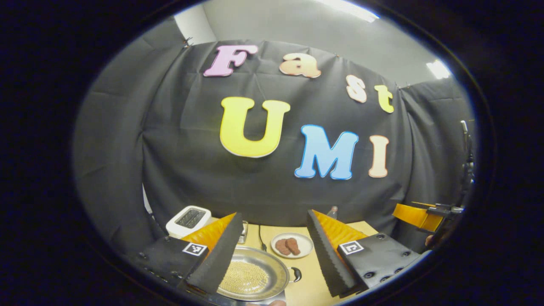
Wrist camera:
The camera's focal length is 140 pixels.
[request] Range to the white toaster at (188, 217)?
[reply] Roughly 44.0cm.
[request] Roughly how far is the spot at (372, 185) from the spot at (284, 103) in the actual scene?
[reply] Roughly 80.2cm.
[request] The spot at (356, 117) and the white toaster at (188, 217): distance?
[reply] Roughly 110.4cm.
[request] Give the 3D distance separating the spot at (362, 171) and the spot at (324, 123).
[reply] Roughly 40.9cm.
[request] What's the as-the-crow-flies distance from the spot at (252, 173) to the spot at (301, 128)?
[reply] Roughly 35.2cm.
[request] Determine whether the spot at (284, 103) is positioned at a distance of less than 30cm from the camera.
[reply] No.
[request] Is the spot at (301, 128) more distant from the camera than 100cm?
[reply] No.
